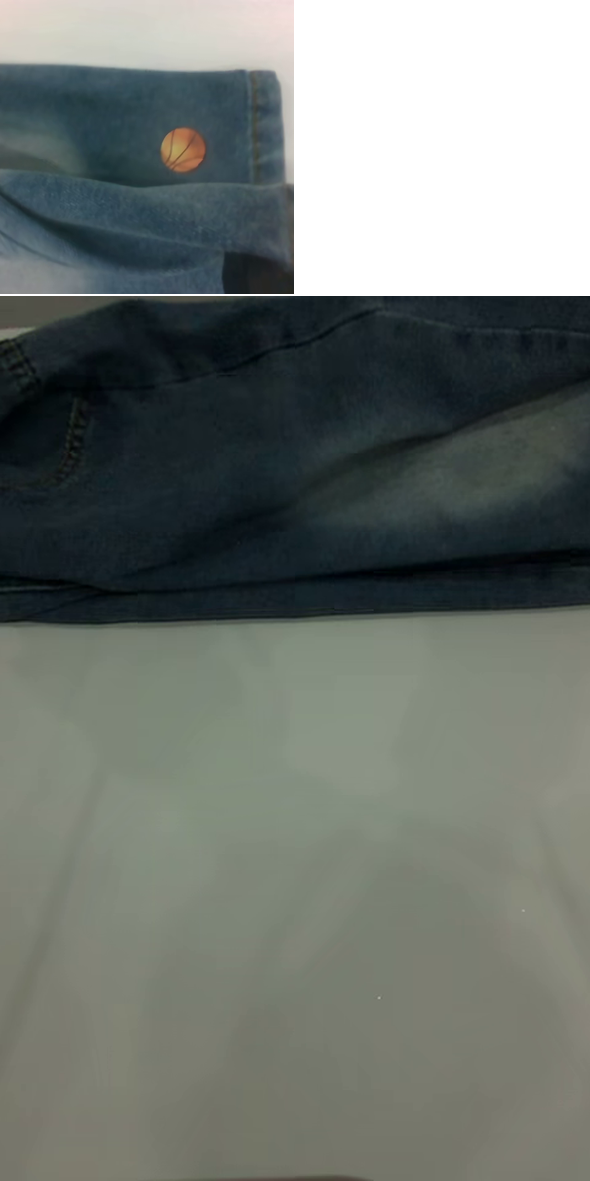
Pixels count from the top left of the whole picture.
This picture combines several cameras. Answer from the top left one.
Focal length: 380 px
Prompt: Width of the stitched hem seen at (263, 124) greater than 40 millimeters? Yes or no?
Response: no

Prompt: So how far away from us is the stitched hem seen at (263, 124) in this picture? (Unit: mm)
Response: 245 millimeters

Prompt: I'd like the real length of the stitched hem seen at (263, 124), please. (Unit: mm)
Response: 74 millimeters

